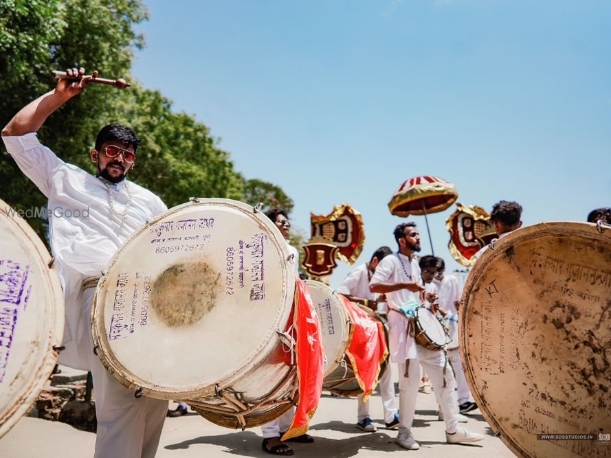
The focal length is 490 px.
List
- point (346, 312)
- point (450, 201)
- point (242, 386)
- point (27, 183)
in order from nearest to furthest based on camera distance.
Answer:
point (242, 386) → point (346, 312) → point (450, 201) → point (27, 183)

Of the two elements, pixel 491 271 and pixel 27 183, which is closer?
pixel 491 271

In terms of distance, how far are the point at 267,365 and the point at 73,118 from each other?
995cm

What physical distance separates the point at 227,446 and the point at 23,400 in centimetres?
307

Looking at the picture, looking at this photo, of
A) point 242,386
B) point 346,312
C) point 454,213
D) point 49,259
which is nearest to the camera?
point 49,259

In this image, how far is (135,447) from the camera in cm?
249

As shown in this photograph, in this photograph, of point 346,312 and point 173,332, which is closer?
point 173,332

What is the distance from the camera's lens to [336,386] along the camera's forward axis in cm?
520

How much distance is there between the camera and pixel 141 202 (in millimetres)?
2918

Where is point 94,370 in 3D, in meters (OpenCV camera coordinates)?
(-1.11, 0.75, 2.57)

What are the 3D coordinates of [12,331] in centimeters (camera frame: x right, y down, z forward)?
(-106, 37, 176)

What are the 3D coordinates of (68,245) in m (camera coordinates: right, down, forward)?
(-1.23, 0.09, 2.53)

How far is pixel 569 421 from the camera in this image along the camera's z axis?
2.39 m

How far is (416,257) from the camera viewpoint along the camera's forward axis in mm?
5304

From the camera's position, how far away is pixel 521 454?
2.46 metres

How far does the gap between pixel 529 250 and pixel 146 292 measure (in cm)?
193

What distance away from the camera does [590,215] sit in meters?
4.09

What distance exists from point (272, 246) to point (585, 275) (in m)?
1.49

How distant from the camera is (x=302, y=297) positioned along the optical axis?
249 centimetres

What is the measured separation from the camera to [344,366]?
4.64 meters

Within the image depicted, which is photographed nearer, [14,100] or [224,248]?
[224,248]

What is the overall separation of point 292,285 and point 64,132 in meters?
9.89

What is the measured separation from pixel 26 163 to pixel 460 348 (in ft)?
8.43
